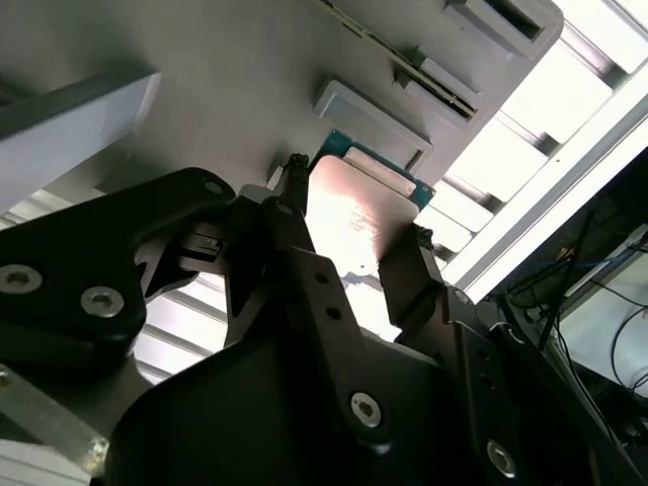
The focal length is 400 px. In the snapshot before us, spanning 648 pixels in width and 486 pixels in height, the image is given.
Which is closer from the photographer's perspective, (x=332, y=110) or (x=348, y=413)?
(x=348, y=413)

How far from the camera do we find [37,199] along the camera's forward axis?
0.23 meters

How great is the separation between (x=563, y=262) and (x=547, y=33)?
1.12 m

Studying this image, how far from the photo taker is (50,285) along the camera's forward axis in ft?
0.21

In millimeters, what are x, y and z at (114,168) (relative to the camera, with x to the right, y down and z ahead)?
(-109, -38, 210)

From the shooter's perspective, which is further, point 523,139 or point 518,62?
point 523,139

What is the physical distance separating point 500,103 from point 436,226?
0.07 m

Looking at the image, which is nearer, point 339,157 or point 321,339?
point 321,339

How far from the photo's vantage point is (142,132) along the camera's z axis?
0.20 meters

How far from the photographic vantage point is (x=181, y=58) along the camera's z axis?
181 mm

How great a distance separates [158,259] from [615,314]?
141.7cm

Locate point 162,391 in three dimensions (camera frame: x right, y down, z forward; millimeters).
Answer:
(-24, 23, 60)

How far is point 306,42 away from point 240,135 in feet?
0.18

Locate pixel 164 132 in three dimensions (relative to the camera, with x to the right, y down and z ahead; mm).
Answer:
(-78, -54, 199)

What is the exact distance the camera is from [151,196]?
0.303 ft

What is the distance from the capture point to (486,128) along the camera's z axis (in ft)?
0.65

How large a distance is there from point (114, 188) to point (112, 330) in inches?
7.09

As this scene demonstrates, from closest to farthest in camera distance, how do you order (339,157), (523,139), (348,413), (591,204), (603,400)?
(348,413) → (339,157) → (523,139) → (591,204) → (603,400)

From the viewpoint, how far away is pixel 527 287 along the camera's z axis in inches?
45.31

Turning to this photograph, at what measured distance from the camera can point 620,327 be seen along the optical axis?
119.8 cm

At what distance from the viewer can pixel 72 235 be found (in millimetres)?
73

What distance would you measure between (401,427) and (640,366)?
1.63 meters

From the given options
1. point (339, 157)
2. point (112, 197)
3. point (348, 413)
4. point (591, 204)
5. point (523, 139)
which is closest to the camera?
point (348, 413)
